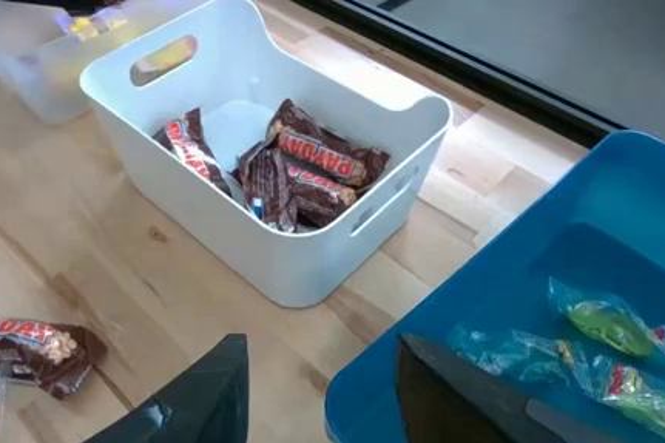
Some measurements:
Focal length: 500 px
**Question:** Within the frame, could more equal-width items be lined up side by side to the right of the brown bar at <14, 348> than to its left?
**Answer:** Yes

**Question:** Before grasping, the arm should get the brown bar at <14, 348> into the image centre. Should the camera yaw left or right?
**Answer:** Left

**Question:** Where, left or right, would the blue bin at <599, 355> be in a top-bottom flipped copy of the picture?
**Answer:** Right

